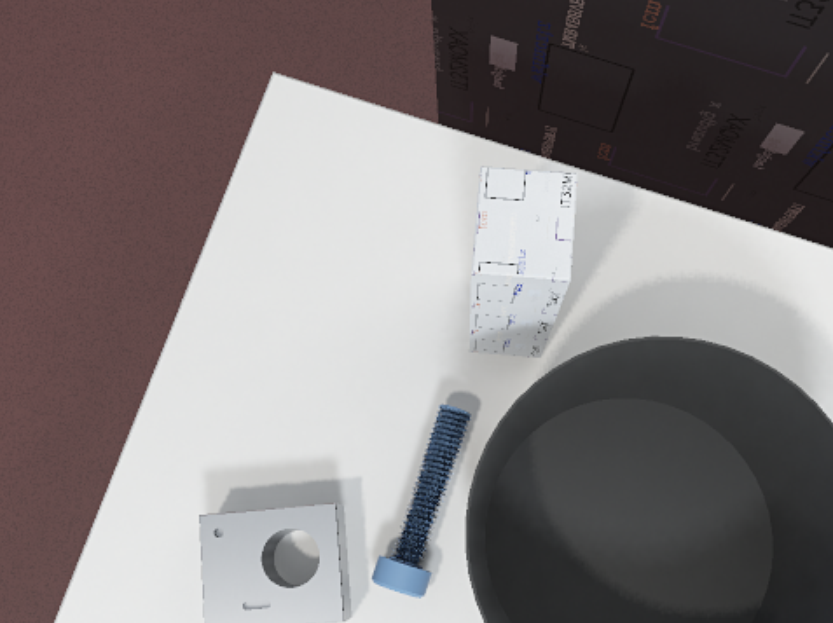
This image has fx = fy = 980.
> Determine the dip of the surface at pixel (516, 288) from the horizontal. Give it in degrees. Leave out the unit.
90
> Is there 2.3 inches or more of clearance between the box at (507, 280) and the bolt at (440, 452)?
Nope.
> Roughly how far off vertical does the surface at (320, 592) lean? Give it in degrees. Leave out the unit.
90
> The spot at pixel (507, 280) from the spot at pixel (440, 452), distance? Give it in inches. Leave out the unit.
5.9
